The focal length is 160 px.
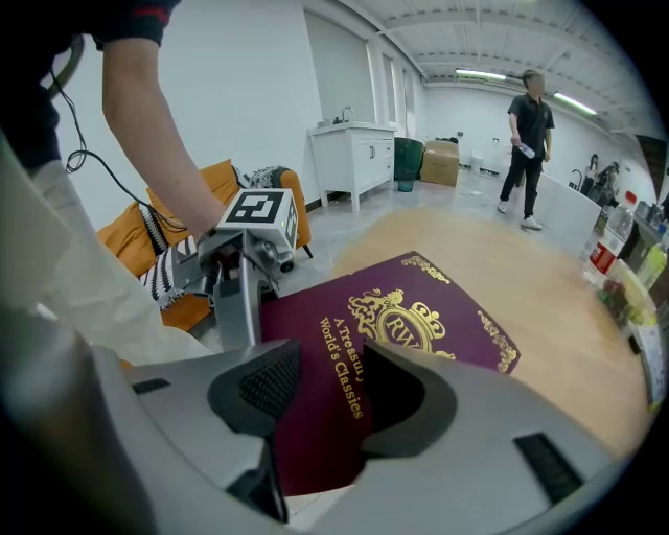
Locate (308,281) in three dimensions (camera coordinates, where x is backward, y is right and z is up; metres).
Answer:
(-0.896, -0.132, -0.093)

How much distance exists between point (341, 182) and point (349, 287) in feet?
5.00

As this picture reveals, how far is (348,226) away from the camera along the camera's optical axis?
132.8 cm

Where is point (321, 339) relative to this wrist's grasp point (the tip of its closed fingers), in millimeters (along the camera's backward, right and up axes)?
(-3, -1, -1)

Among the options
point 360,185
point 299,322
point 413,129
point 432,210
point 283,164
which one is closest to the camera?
point 299,322

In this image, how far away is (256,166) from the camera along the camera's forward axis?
3.474ft

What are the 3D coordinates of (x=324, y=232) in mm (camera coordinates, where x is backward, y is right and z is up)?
(-1297, -61, 275)

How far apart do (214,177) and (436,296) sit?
44.16 inches

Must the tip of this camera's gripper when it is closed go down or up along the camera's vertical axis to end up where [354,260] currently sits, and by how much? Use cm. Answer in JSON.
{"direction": "up", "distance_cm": 6.1}

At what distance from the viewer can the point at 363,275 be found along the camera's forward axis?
136mm

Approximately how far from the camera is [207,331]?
2.368 ft

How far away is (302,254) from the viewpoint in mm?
1100

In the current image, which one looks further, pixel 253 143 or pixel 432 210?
pixel 253 143

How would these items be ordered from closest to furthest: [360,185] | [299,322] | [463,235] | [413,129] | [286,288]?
[299,322] < [463,235] < [286,288] < [360,185] < [413,129]

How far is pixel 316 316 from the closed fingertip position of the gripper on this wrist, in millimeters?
20

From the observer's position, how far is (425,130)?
326.6 cm

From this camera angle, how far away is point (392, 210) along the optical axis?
1.48 meters

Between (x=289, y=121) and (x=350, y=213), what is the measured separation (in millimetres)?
1029

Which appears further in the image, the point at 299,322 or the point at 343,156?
the point at 343,156

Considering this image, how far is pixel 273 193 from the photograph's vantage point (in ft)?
0.54

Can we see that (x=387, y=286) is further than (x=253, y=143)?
No

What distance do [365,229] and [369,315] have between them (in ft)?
3.99

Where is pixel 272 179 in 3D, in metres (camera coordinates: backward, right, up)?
(-0.652, -0.275, 0.399)

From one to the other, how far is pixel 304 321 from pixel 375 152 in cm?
183.0

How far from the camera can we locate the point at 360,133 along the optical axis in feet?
3.68

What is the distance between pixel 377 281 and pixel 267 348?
97mm

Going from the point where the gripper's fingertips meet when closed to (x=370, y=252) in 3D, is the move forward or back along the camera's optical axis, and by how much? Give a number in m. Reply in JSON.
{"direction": "forward", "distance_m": 0.160}
